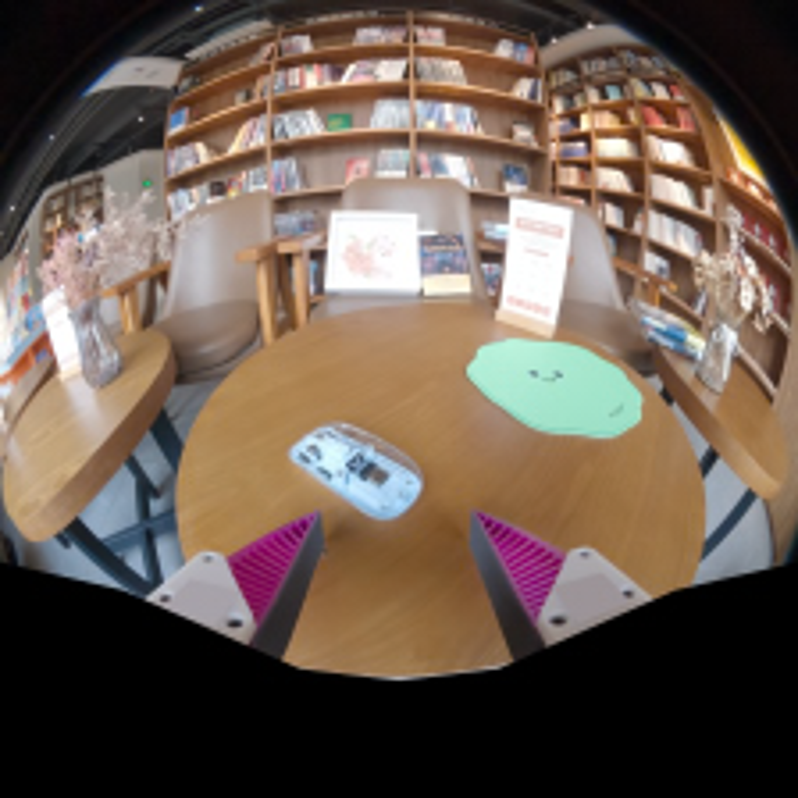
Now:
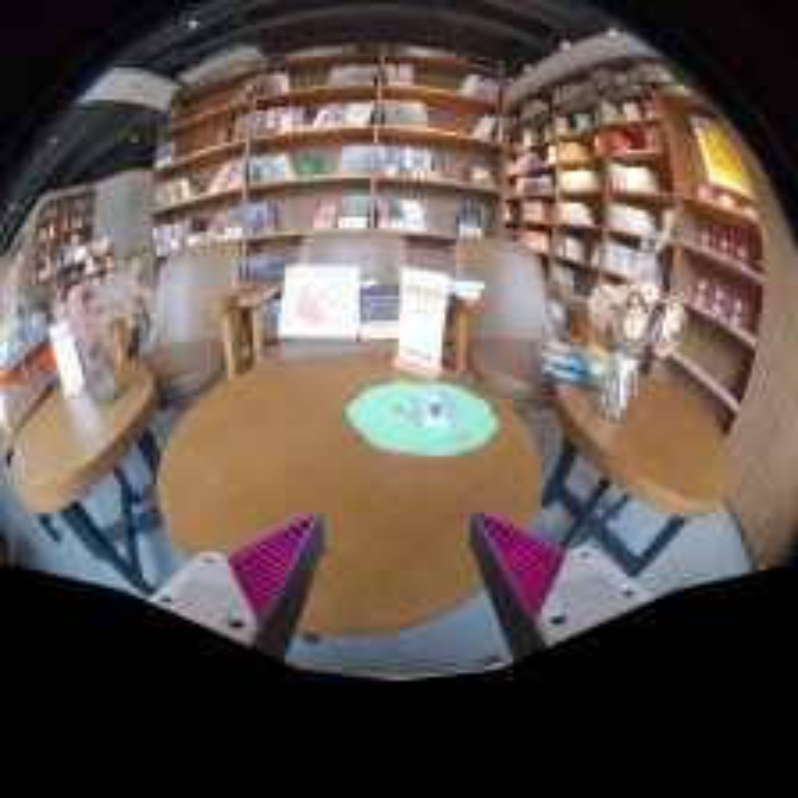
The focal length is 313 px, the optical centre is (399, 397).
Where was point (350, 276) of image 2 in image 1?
[407, 223]
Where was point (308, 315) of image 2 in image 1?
[359, 266]
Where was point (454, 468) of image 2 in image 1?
[627, 453]
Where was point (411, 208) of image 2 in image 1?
[453, 163]
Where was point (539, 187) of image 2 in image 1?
[574, 152]
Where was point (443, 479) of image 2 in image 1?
[623, 469]
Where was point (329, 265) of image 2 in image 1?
[380, 212]
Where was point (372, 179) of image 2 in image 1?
[411, 133]
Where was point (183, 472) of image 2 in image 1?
[222, 485]
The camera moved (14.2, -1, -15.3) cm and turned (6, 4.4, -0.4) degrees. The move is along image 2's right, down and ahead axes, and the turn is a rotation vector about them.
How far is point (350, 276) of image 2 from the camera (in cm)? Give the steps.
Match in image 1: (407, 223)
Lens distortion: too large to triangulate
Depth by eye ≈ 111.6 cm
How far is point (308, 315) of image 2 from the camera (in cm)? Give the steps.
Match in image 1: (359, 266)
Lens distortion: too large to triangulate
Depth by eye ≈ 110.5 cm
